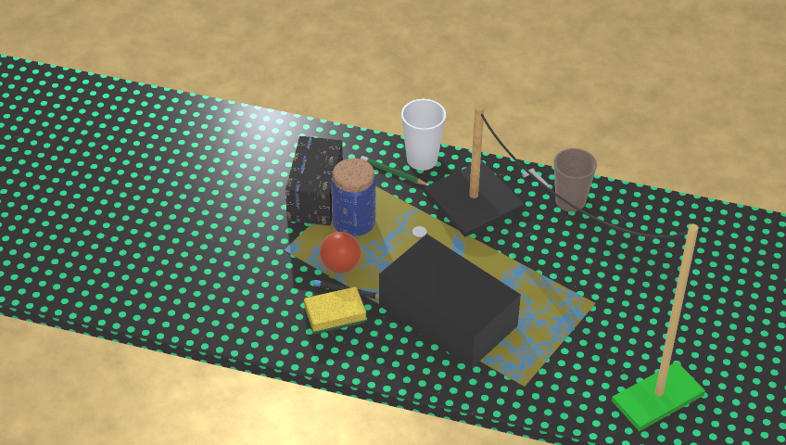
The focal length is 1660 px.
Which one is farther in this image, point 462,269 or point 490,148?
point 490,148

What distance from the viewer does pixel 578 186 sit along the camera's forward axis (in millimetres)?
2707

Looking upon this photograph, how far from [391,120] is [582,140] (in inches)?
17.41

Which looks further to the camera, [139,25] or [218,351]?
[139,25]

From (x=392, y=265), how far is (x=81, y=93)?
73.3cm

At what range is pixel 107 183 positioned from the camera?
110.08 inches

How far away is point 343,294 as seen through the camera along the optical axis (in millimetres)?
2597

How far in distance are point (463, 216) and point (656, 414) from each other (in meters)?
0.486

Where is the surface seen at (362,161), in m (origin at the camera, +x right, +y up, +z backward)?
(-0.048, 0.097, -2.667)

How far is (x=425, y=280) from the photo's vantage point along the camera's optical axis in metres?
2.550

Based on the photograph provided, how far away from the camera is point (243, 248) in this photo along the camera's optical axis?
2697 millimetres

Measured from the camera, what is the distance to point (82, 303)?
2614 millimetres

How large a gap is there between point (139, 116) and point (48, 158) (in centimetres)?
17.8

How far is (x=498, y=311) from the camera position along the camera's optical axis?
250.9cm

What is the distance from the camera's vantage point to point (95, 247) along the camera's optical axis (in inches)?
106.10

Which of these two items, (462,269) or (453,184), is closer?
(462,269)

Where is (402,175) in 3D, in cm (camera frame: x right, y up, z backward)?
(1.6, 7.9, -280.5)
